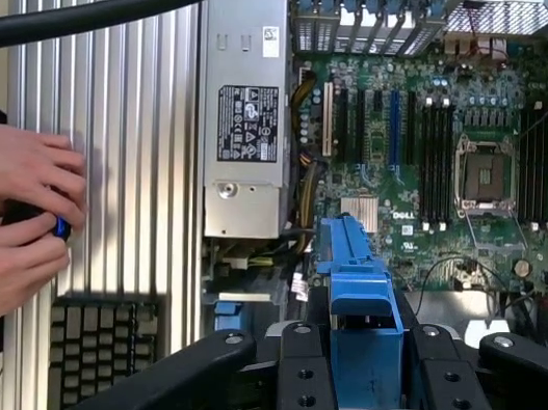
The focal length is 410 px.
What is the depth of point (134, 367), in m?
0.476
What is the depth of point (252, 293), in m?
0.361
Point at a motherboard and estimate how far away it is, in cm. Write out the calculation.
Pixel: (435, 143)
Opposite edges: (426, 55), (434, 289)
Apparent span = sqrt((434 - 426)**2 + (289 - 55)**2) = 234 px
Actual span ~ 29.0 cm
Depth = focal length * actual span / apparent span = 410 * 29.0 / 234 = 50.8 cm
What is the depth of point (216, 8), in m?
0.342
